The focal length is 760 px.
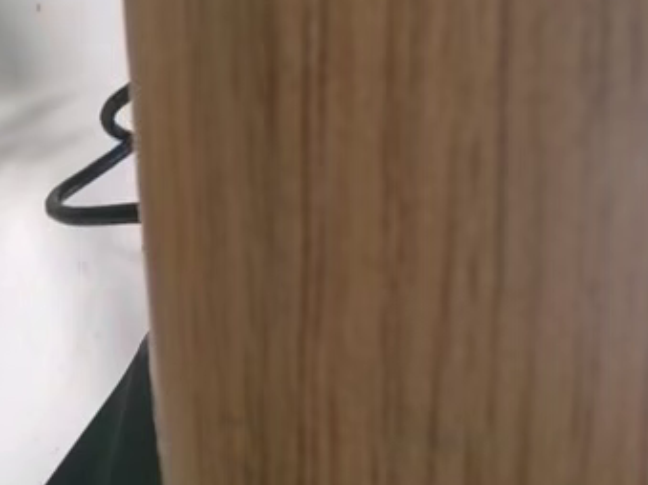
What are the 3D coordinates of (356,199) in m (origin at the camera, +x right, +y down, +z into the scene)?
(0.002, -0.003, 0.055)

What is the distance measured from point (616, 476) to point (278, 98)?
0.038 m

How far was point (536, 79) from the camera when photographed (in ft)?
0.176

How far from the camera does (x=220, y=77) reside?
0.054 metres

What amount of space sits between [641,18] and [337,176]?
23 millimetres

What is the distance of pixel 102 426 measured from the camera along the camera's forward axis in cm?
7.6

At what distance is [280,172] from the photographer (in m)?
0.055

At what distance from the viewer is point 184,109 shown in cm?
5.5

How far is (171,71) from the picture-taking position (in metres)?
0.054

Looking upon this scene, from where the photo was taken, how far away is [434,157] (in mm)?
54

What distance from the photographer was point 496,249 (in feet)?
0.181

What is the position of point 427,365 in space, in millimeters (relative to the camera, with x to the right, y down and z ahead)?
(8, 9, 57)

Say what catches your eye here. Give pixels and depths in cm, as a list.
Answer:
- light-wood rail [415,258]: 5.5 cm
